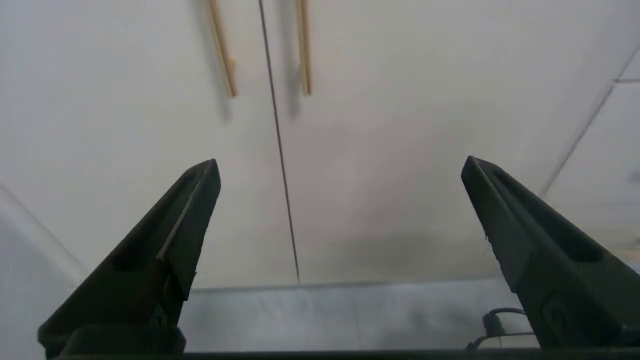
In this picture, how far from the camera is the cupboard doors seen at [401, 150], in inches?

15.9in from the camera.

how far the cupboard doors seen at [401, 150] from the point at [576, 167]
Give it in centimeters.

That's roughly 26.5cm.

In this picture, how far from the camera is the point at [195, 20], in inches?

The camera is 11.1in from the point at [195, 20].

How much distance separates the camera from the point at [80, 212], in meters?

About 0.439m from the camera.

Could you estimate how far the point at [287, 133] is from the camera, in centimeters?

It's roughly 37.2cm from the lens.

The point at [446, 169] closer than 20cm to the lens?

no

